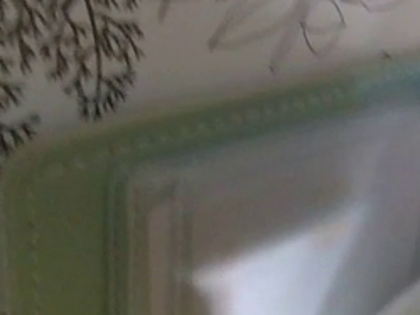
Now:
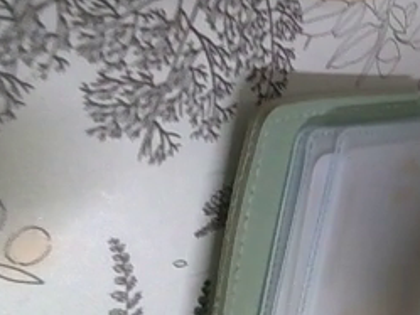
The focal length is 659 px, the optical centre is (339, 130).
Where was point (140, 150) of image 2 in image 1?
out of view
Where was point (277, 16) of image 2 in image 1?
out of view
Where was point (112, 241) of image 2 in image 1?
out of view
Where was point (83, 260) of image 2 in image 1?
out of view
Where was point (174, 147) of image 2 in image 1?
out of view
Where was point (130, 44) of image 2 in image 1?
out of view
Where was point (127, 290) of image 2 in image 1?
out of view
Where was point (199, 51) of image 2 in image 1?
out of view
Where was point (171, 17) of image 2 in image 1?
out of view
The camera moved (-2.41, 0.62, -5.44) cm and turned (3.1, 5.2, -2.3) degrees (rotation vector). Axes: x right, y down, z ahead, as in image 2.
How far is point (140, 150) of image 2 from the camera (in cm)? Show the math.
Match in image 1: out of view, so can't triangulate
Estimated depth ~ 11.8 cm
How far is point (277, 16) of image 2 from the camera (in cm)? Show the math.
Match in image 1: out of view, so can't triangulate
Estimated depth ~ 13.2 cm
